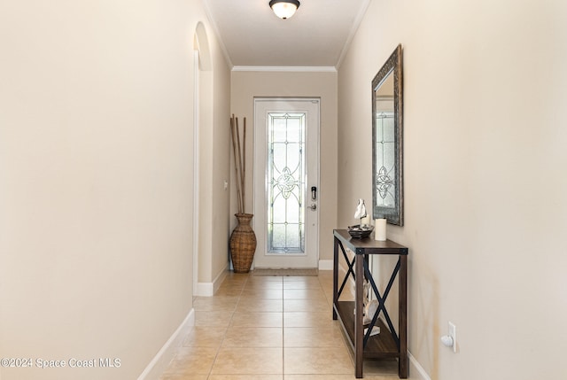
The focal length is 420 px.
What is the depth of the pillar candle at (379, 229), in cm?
270.1
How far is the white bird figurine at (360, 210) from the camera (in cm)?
304.9
